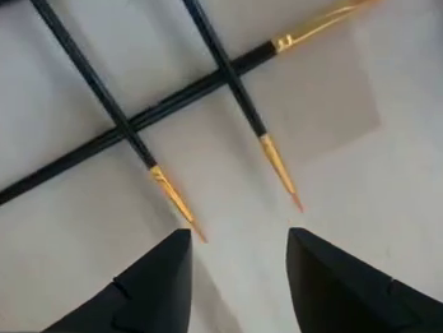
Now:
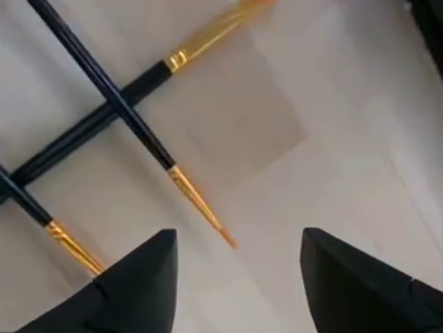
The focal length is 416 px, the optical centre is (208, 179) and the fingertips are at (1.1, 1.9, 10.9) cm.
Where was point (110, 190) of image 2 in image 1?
[206, 147]
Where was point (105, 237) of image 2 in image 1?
[195, 187]
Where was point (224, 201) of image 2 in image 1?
[300, 171]
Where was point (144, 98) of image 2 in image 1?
[249, 71]
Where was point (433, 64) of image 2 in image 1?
out of view
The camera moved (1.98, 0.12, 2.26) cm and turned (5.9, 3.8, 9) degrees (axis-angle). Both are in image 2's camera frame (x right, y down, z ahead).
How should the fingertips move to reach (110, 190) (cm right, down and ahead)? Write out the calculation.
Match in image 1: (206, 147)
Lens distortion: small
Without the rotation = (206, 147) rotated by (-5.9, -3.8, -9) degrees = (177, 193)
Disparity in x = 177 - 110 = 67 px
Pixels from centre = 177 - 208 = -31 px
Depth = (focal length * move right - pixels from centre * move ahead) / disparity = (416 * 1.98 - (-31) * 2.26) / 67 = (823.68 - (-70.06)) / 67 = 893.74 / 67 = 13.3 cm
Right of the camera = (x - centre x) * depth / focal length = (110 - 208) * 13.3 / 416 = -3.1 cm
Down from the camera = (y - centre y) * depth / focal length = (190 - 179) * 13.3 / 416 = 0.4 cm
From the fingertips = (right, down, depth) - fingertips = (-3.1, 0.4, 13.3) - (1.1, 1.9, 10.9) = (-4.2, -1.5, 2.4) cm
Between the fingers? no
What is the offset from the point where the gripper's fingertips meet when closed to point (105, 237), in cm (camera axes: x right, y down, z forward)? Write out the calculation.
Match in image 1: (195, 187)
Lens distortion: small
Without the rotation = (195, 187) rotated by (-5.9, -3.8, -9) degrees = (172, 234)
Disparity in x = 172 - 105 = 67 px
Pixels from centre = 172 - 208 = -36 px
Depth = (focal length * move right - pixels from centre * move ahead) / disparity = (416 * 1.98 - (-36) * 2.26) / 67 = (823.68 - (-81.36)) / 67 = 905.04 / 67 = 13.5 cm
Right of the camera = (x - centre x) * depth / focal length = (105 - 208) * 13.5 / 416 = -3.3 cm
Down from the camera = (y - centre y) * depth / focal length = (237 - 179) * 13.5 / 416 = 1.9 cm
From the fingertips = (right, down, depth) - fingertips = (-3.3, 1.9, 13.5) - (1.1, 1.9, 10.9) = (-4.4, 0.0, 2.6) cm
Between the fingers? no
